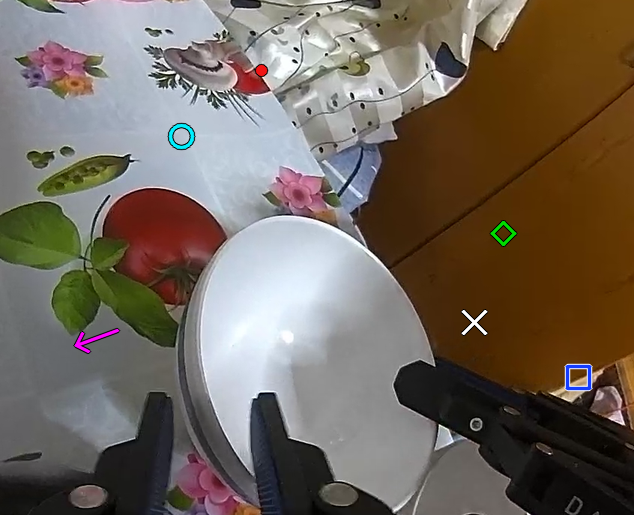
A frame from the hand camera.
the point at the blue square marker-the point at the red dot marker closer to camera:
the point at the red dot marker
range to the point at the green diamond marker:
0.876 m
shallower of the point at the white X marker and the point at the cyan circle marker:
the point at the cyan circle marker
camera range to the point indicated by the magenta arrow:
0.165 m
